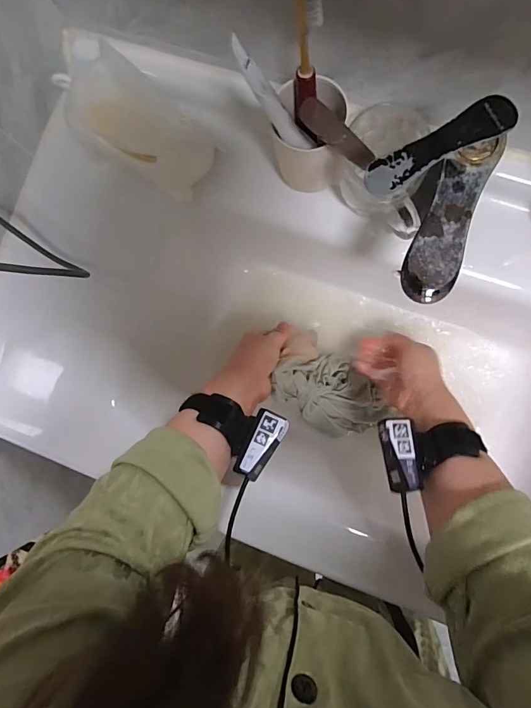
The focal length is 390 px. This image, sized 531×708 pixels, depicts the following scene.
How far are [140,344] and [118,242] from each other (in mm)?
127

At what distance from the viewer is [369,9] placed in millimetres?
308

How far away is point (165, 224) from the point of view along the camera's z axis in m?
0.47

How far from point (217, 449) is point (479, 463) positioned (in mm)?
250

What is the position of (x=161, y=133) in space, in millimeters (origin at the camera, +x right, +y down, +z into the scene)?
(-108, -232, 416)

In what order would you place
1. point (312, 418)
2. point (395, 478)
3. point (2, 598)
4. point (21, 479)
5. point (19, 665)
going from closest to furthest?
1. point (19, 665)
2. point (2, 598)
3. point (395, 478)
4. point (312, 418)
5. point (21, 479)

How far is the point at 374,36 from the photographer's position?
32.3cm

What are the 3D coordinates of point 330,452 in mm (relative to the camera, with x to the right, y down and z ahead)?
(92, 139, 546)

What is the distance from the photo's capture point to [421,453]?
37.5 cm

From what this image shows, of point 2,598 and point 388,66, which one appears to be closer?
point 2,598

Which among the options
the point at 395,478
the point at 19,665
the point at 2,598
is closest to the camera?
the point at 19,665

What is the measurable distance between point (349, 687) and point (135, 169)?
0.51 meters

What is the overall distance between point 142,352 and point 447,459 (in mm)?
380

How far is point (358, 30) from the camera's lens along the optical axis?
0.32 m

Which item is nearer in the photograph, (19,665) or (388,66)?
(19,665)

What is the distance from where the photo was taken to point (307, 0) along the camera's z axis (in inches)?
10.62

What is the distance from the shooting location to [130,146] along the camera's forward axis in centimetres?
43.5

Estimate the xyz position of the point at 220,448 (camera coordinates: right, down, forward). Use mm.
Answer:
(-44, 95, 391)

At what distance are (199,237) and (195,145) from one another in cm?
10.6

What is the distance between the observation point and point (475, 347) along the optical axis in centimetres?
54.0

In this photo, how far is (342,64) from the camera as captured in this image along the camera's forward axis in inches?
14.03

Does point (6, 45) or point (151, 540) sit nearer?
point (151, 540)

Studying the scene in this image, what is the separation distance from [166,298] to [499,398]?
47.5cm
